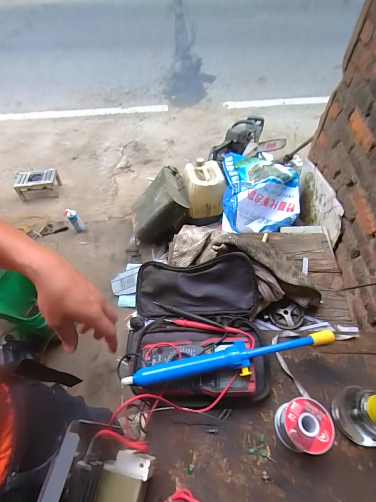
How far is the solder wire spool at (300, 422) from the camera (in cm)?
37.8
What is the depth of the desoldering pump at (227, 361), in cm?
40.2
